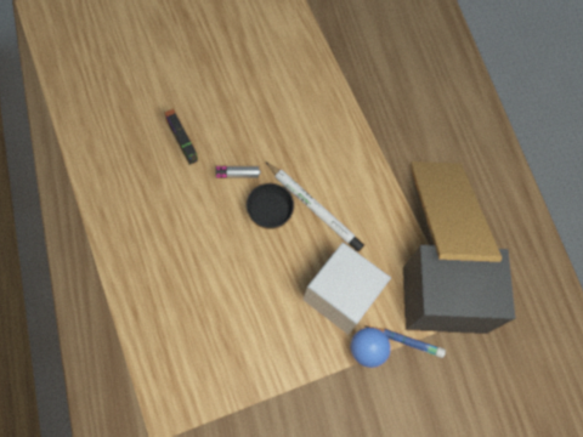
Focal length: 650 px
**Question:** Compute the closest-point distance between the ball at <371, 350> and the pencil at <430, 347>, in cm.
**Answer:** 0.5

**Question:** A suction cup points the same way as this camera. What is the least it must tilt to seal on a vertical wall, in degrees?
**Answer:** 69

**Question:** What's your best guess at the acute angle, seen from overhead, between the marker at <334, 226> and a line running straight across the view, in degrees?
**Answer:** 44

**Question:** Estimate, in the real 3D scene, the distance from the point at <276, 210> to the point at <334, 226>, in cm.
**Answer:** 6.8

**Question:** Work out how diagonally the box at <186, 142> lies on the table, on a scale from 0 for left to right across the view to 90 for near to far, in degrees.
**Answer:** 62

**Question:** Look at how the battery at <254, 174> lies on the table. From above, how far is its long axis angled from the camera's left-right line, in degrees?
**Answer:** 1

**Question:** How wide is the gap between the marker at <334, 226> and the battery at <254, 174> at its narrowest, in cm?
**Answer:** 0.9

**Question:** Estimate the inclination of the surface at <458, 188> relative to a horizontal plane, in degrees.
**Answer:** 32

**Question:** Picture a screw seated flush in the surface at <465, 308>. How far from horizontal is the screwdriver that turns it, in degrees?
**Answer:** 90

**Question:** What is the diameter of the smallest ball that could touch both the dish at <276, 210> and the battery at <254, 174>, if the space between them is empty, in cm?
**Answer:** 1.4

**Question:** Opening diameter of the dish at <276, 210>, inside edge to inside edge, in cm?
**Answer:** 5.0

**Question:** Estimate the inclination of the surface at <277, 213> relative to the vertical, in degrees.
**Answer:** 90

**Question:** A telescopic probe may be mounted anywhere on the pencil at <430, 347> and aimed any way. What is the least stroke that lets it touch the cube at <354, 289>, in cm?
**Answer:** 0.8

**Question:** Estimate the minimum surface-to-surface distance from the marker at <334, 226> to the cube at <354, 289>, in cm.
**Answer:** 2.0

